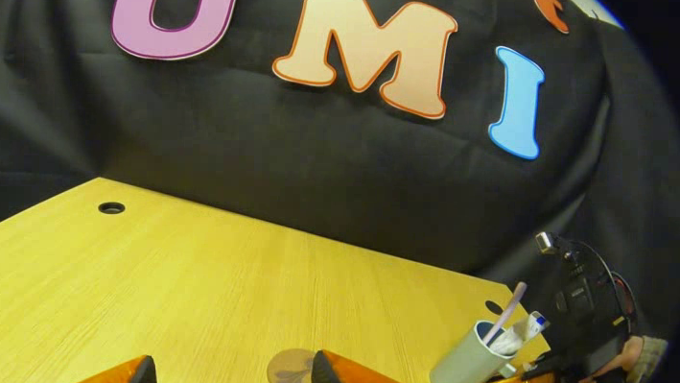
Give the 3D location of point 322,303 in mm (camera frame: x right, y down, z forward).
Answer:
(-18, 176, 404)

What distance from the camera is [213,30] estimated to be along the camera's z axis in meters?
0.450

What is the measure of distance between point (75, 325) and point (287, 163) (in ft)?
1.494

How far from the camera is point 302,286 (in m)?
0.429

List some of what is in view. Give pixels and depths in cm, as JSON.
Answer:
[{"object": "wooden desk", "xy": [104, 311], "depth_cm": 22.9}, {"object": "coaster", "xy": [292, 375], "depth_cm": 25.8}, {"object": "cup", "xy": [465, 361], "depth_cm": 28.4}]

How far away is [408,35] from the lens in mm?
520

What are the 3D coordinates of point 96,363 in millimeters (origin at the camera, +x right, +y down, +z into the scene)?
(-205, 173, 165)

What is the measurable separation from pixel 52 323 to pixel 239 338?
0.685 ft

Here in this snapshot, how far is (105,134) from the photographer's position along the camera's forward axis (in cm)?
48.0

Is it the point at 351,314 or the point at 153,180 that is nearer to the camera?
the point at 351,314

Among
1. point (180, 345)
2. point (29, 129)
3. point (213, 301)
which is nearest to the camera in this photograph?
point (180, 345)

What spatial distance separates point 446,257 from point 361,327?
372 mm

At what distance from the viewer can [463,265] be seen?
0.693m

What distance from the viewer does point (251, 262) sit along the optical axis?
1.452 ft

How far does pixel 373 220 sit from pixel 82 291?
1.737ft

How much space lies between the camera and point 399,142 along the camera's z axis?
22.87 inches

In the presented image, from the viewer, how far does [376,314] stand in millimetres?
423

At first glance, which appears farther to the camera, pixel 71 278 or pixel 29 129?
pixel 29 129
